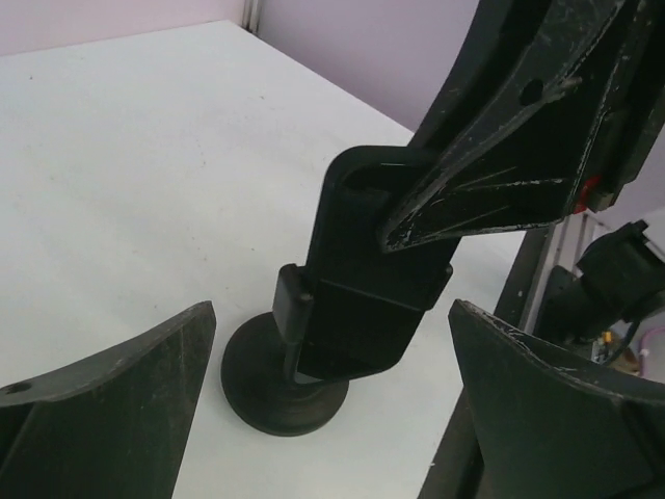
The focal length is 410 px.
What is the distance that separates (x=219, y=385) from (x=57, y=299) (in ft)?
0.512

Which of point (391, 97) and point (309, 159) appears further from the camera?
point (391, 97)

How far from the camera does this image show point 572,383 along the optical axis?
0.238 ft

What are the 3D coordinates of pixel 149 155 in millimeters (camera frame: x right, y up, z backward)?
(-227, 118, -489)

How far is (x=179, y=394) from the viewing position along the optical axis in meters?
0.115

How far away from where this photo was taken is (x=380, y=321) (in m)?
0.219

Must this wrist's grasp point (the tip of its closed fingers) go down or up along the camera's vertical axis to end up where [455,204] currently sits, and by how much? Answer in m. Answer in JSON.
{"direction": "up", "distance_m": 0.039}

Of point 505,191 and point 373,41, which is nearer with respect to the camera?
point 505,191

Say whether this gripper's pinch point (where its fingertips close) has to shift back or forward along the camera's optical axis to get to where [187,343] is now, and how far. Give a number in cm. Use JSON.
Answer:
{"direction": "back", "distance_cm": 2.8}

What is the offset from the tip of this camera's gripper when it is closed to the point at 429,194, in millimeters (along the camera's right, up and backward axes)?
(40, 41, -16)

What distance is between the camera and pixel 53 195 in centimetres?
41.0

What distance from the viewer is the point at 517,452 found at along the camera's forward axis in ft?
0.306

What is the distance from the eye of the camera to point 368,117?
0.721 meters

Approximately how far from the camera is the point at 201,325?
13.4cm

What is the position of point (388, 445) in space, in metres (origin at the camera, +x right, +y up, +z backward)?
(0.045, -0.166, -0.349)

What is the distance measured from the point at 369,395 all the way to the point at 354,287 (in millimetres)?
211

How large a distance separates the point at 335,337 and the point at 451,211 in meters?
0.091

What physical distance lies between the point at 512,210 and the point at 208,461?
27.1cm

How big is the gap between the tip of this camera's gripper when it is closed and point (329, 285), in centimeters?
4.4

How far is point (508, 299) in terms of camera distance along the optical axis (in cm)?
52.4

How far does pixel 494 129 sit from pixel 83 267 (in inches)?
14.46

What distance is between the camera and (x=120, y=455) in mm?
84

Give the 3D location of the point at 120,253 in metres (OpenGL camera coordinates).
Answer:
(-0.209, 0.000, -0.390)

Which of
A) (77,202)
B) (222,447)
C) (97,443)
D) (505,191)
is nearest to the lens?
(97,443)

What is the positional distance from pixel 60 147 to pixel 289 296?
41.9 centimetres

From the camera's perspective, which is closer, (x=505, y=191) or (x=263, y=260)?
(x=505, y=191)

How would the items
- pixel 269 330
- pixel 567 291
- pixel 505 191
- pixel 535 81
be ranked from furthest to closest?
pixel 567 291 → pixel 269 330 → pixel 505 191 → pixel 535 81
